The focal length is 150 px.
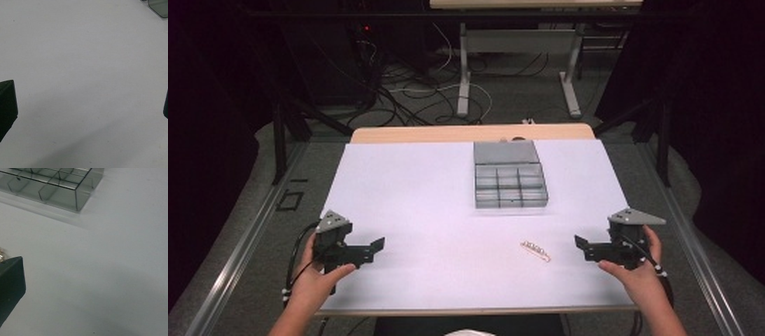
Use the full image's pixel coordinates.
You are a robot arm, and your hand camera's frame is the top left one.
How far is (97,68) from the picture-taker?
0.674 ft

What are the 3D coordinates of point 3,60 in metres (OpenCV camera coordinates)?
(-0.103, -0.030, 0.191)

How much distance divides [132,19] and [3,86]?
25.9 cm

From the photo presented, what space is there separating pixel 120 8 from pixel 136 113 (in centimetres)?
20.3

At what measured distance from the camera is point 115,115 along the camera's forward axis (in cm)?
17.6

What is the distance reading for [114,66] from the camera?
21.2 cm

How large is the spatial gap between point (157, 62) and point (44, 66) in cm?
16.3

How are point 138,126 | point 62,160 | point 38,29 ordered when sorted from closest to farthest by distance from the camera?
1. point 62,160
2. point 138,126
3. point 38,29

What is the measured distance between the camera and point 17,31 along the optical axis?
0.717 ft

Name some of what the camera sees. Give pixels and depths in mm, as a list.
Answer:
- box (164, 7): 285 mm

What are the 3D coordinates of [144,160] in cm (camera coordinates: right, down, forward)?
(6.2, 7.9, 15.6)

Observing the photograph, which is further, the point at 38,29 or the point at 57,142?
the point at 38,29

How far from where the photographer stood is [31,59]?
198 mm

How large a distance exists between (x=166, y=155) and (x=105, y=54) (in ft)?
0.466

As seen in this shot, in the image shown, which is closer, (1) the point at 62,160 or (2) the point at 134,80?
(1) the point at 62,160

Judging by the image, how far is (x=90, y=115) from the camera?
0.563 feet

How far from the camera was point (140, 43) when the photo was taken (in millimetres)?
242

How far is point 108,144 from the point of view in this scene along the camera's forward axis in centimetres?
15.9
